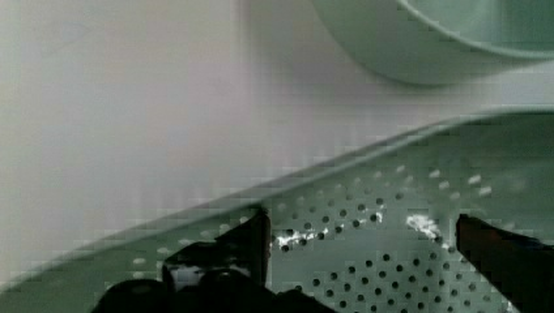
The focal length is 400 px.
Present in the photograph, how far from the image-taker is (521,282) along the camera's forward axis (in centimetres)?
12.7

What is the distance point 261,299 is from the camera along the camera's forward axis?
9.1cm

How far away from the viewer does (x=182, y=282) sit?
0.106 m

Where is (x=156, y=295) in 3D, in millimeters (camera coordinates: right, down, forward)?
(-30, 34, 94)

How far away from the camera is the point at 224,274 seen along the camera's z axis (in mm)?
103

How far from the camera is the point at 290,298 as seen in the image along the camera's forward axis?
3.38 inches

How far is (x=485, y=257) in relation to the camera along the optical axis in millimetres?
151

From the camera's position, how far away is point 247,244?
0.126m

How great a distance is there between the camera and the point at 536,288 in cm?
11.9

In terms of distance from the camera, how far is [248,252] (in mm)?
120
